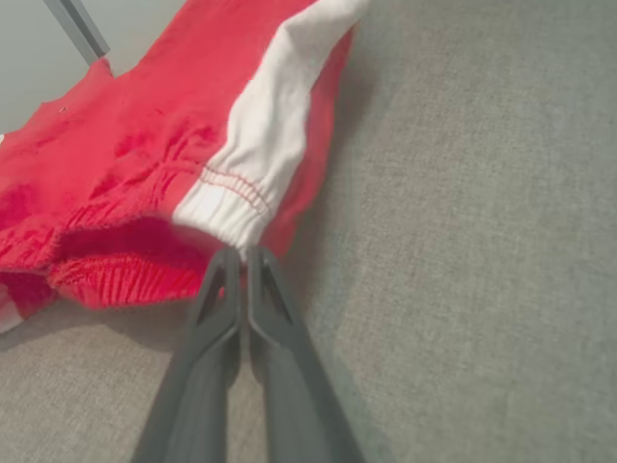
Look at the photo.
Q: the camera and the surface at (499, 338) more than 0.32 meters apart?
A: no
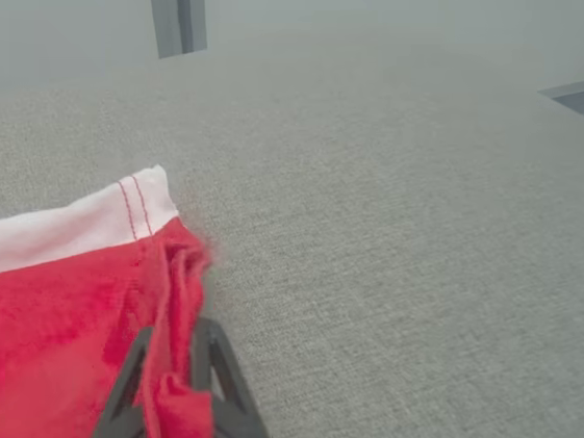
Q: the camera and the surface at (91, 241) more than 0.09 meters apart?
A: yes
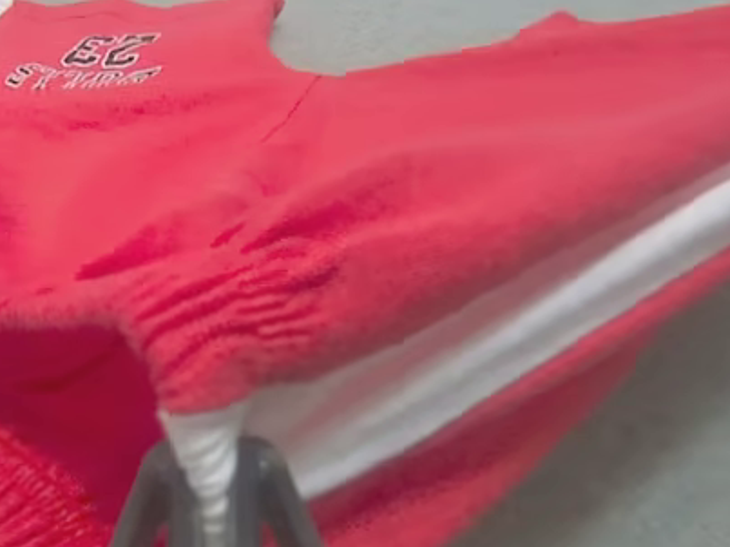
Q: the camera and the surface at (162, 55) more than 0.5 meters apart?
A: no
